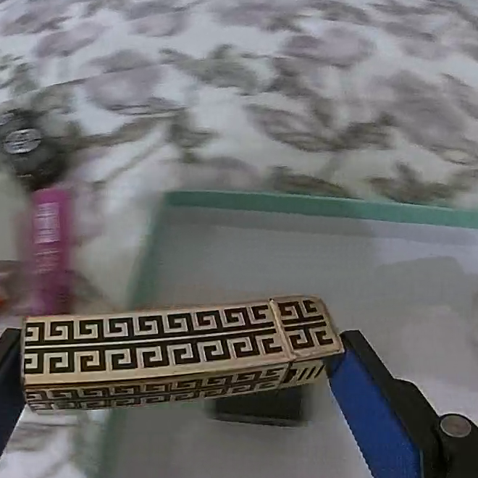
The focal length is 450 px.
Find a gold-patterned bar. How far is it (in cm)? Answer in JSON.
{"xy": [183, 353], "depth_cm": 9.8}
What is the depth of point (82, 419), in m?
0.202
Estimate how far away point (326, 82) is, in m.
0.288
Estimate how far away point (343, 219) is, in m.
0.219
